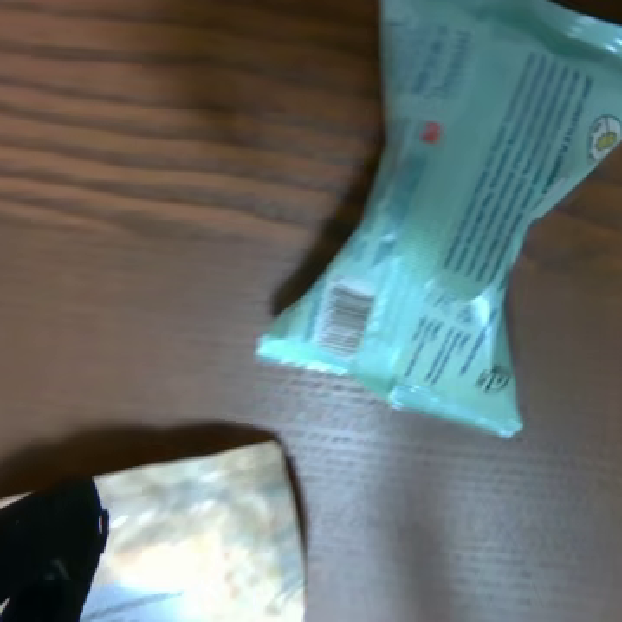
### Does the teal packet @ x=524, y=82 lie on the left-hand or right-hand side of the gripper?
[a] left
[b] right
[b]

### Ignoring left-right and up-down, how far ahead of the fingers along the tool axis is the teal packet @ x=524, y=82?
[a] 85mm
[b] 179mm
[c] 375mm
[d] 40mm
[a]

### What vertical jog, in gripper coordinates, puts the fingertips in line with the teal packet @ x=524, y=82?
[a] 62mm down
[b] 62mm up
[b]

